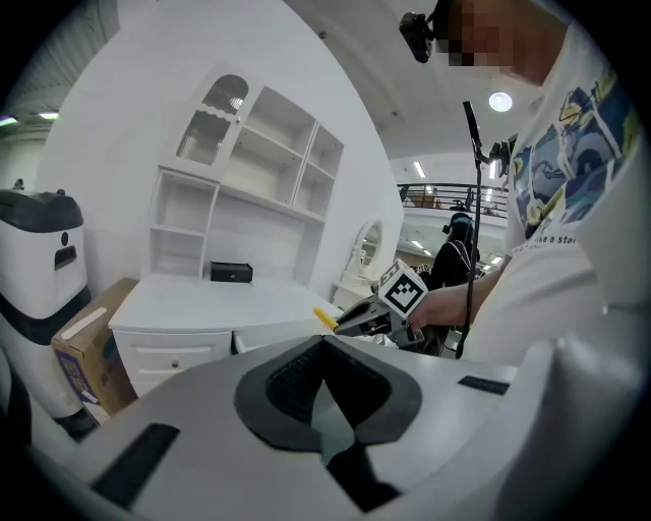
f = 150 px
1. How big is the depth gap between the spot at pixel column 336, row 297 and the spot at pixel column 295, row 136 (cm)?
58.5
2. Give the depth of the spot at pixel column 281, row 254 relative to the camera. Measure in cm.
110.4
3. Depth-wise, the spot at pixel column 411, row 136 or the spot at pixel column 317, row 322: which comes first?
spot at pixel column 317, row 322
